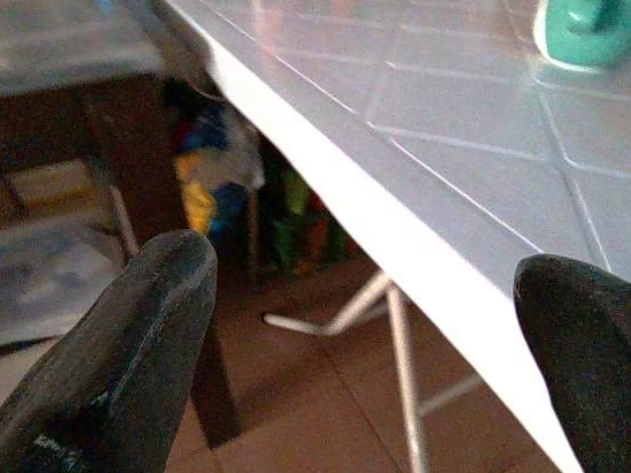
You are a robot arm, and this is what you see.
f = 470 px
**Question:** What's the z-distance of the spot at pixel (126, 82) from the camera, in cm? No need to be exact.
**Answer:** 41 centimetres.

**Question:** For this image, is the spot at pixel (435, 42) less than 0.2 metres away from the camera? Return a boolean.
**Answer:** False

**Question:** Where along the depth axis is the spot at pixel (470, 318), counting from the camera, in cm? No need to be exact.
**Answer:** 18 centimetres.

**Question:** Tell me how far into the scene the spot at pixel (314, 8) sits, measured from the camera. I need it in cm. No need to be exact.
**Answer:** 49 centimetres.

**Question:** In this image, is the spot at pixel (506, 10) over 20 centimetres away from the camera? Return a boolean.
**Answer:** True

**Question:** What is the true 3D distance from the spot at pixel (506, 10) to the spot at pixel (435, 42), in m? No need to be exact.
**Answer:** 0.15 metres.

